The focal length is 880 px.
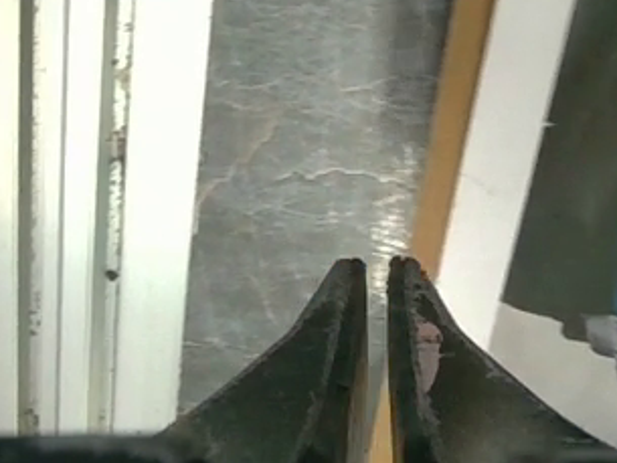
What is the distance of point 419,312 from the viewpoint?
113mm

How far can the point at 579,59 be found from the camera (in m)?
0.18

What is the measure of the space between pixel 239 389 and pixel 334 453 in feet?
0.06

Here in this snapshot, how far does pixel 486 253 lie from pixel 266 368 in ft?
0.39

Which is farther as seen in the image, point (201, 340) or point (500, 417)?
point (201, 340)

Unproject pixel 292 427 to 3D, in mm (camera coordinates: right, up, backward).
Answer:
(-1, -17, -80)

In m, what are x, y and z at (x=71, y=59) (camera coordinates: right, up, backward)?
(-0.064, 0.048, -0.244)

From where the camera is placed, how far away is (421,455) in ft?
0.23

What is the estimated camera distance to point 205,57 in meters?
0.21

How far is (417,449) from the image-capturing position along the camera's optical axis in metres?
0.07

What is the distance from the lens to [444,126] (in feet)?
0.64

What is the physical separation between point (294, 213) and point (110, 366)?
0.09 meters

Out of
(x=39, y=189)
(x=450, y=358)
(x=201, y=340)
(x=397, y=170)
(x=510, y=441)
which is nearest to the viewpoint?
(x=510, y=441)

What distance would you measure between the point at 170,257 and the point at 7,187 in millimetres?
76

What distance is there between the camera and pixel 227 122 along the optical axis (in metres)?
0.21

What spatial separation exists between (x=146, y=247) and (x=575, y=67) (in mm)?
128

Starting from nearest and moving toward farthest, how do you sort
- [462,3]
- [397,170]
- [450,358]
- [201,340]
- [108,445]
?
1. [108,445]
2. [450,358]
3. [462,3]
4. [397,170]
5. [201,340]

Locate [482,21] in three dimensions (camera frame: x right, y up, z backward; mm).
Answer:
(38, 46, -185)

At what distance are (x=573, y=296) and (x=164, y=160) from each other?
0.11 m

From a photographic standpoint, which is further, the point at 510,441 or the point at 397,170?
the point at 397,170

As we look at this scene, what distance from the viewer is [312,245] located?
0.721 feet

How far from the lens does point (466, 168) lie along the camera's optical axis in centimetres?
19.8

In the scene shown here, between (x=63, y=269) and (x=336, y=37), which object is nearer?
(x=336, y=37)
